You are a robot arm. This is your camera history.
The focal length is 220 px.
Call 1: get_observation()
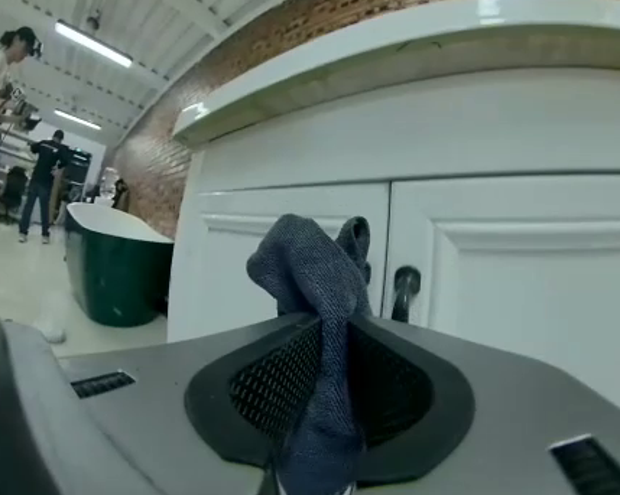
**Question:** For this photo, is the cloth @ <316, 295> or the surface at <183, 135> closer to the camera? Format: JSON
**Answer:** {"estimate": "cloth @ <316, 295>"}

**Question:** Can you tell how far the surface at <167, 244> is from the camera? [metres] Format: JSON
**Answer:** {"estimate_m": 1.259}

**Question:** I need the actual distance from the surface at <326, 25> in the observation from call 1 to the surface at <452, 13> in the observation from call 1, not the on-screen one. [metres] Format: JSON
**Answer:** {"estimate_m": 1.277}

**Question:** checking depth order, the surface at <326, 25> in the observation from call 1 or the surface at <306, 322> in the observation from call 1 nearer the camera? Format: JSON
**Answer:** {"estimate": "surface at <306, 322> in the observation from call 1"}

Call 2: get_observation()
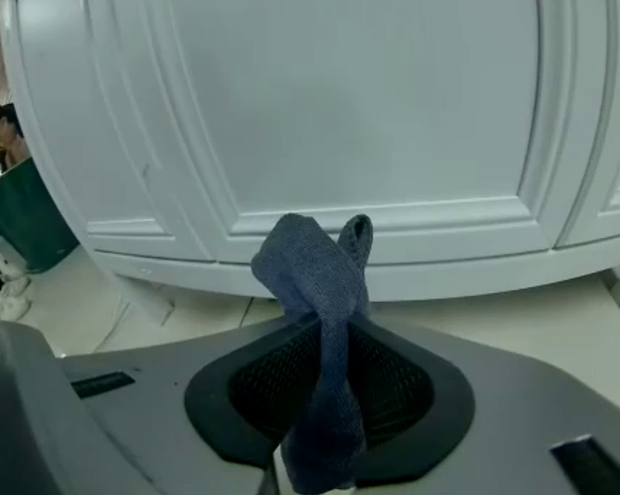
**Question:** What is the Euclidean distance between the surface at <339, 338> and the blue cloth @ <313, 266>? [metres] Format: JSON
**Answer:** {"estimate_m": 0.038}

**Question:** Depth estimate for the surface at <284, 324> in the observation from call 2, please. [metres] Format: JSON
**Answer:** {"estimate_m": 0.102}

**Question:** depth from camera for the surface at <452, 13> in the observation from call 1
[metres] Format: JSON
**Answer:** {"estimate_m": 0.083}

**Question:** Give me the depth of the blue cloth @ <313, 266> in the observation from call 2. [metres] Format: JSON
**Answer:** {"estimate_m": 0.111}

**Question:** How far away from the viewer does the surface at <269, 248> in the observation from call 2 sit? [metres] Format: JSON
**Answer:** {"estimate_m": 0.118}

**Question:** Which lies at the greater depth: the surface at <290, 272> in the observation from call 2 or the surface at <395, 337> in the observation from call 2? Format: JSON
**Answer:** {"estimate": "surface at <290, 272> in the observation from call 2"}

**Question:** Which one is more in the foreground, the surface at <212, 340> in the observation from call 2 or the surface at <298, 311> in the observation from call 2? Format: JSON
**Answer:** {"estimate": "surface at <212, 340> in the observation from call 2"}

